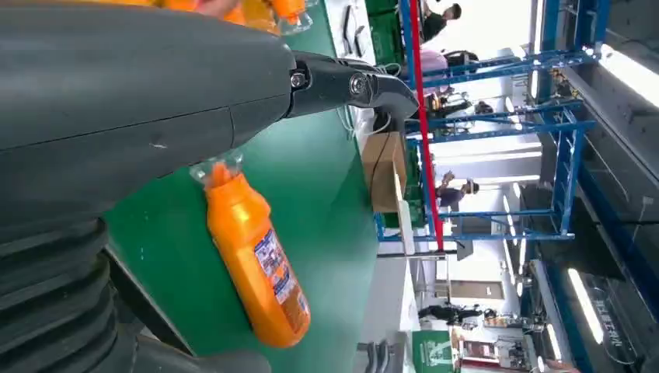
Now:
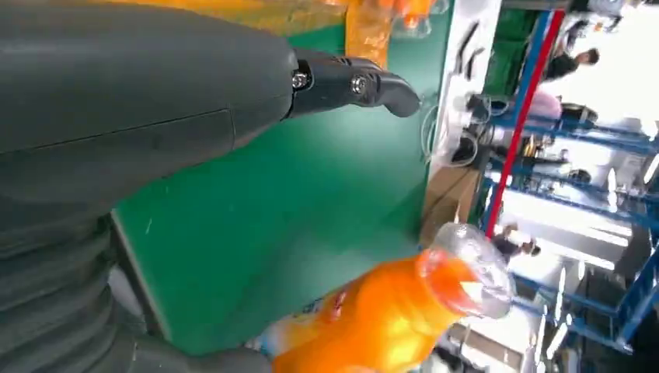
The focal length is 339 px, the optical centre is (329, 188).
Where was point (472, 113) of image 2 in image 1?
hidden
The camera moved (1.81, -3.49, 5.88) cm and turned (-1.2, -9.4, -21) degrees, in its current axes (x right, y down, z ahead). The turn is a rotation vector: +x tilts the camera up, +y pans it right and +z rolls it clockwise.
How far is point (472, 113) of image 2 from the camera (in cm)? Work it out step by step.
Same point in image 1: hidden, so can't triangulate
Depth ≈ 87.2 cm
